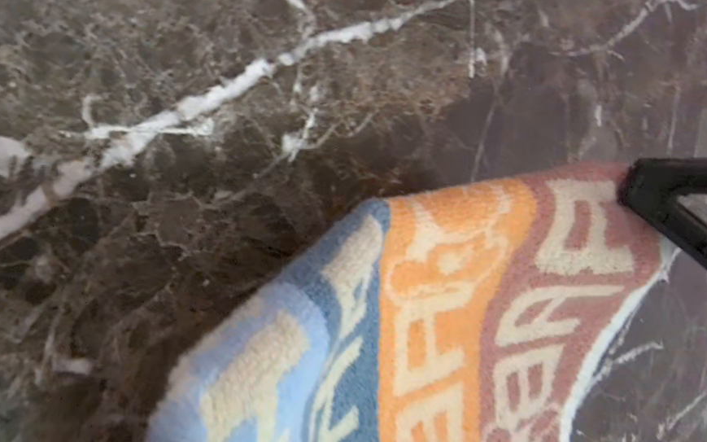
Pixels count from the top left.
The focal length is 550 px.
Q: How much distance separates the camera from the surface at (189, 211) (centimetres)?
A: 15 cm
Q: What's the spatial distance between the surface at (665, 411) and the surface at (337, 365) (centimetres)?
A: 36 cm
Q: Does the surface at (605, 143) or the surface at (337, 365) sit farther from the camera?
A: the surface at (605, 143)
Q: How far off is the surface at (665, 411) from whoever took this picture (centimetres)?
A: 47 cm
Q: camera to the surface at (447, 16) distance pls
In centimetres, please.
A: 25 cm
Q: What distance separates the surface at (447, 16) from the surface at (568, 297) (centimetres)?
A: 12 cm
Q: Need the closer of the surface at (568, 297) and the surface at (124, 388) to the camera.
A: the surface at (124, 388)
Q: In the actual world, the surface at (605, 143) is how far from the surface at (124, 388) (centimetres)?
A: 32 cm
